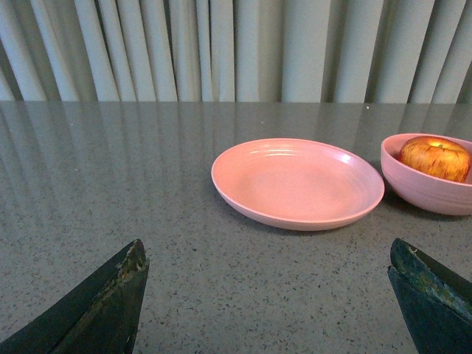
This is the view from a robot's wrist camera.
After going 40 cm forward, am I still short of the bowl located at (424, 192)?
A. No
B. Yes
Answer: A
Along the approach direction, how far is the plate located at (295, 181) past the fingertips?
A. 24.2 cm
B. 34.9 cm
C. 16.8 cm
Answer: A
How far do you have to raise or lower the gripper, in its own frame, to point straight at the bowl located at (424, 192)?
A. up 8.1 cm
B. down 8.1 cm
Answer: B
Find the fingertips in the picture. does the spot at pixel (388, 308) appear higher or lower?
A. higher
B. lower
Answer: B
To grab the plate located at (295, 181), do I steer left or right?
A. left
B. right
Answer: B
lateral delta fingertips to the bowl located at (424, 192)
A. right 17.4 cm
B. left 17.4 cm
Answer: A
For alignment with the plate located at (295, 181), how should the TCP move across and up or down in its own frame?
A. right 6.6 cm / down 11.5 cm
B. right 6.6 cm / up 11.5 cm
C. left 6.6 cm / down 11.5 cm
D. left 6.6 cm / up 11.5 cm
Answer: A
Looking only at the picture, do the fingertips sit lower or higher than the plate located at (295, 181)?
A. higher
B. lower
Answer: B
